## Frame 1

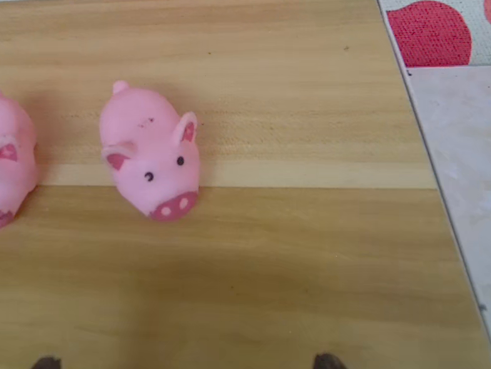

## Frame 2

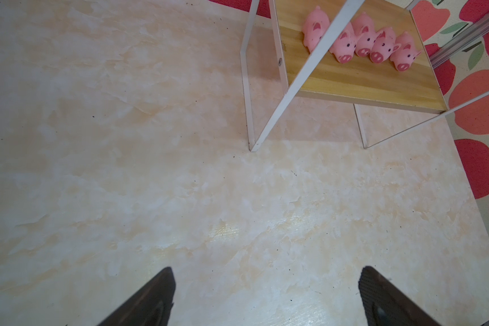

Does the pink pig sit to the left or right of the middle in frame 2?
Right.
